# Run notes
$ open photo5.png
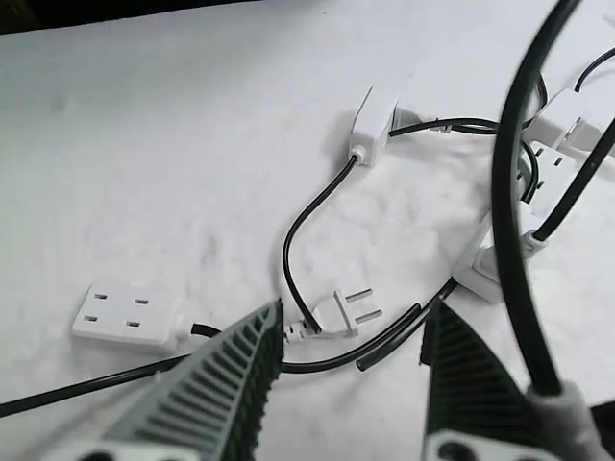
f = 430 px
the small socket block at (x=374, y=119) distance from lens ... 28.5 cm
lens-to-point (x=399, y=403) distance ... 20.4 cm
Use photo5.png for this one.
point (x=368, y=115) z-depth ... 28.6 cm
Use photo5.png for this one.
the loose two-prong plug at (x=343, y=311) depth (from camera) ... 22.7 cm
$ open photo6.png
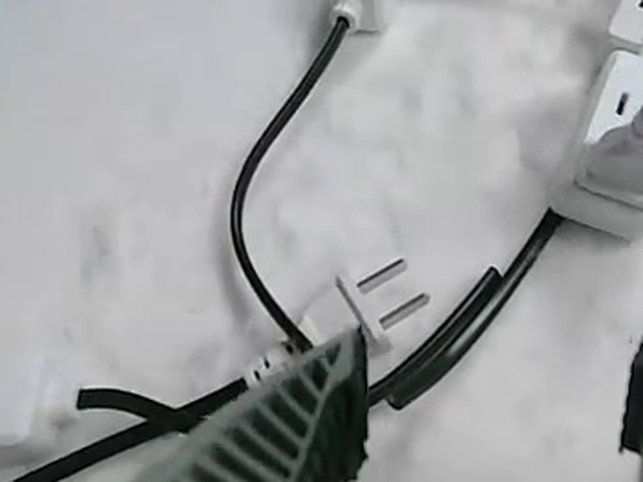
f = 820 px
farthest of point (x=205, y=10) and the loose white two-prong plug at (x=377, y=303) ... Point (x=205, y=10)
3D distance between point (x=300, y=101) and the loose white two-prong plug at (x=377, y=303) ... 7.5 cm
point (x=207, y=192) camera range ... 26.8 cm
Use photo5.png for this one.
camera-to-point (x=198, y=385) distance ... 9.0 cm
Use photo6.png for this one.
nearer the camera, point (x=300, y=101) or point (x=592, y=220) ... Point (x=592, y=220)
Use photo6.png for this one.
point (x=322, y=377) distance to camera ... 11.5 cm
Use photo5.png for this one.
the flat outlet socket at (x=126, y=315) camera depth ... 21.3 cm
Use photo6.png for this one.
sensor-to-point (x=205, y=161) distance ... 27.4 cm
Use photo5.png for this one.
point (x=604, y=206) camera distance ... 26.5 cm
